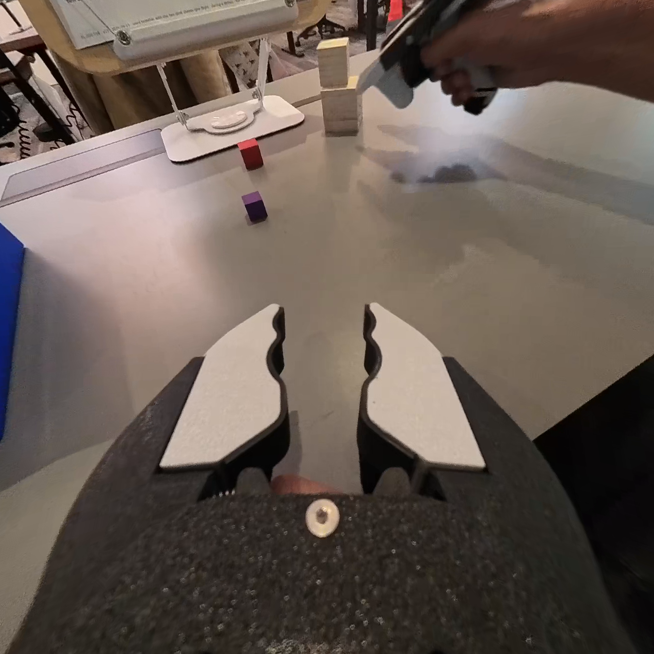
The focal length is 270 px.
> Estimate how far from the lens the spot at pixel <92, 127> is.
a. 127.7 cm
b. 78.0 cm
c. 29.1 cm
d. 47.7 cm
a
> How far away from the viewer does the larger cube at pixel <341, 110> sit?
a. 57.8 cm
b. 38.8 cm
b
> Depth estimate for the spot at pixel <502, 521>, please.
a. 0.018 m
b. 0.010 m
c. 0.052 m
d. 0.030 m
c
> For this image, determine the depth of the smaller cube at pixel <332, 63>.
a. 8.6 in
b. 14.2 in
b
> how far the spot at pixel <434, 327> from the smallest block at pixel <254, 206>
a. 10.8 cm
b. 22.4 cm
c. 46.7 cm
b
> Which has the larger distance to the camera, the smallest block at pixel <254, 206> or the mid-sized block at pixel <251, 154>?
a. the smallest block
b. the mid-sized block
b
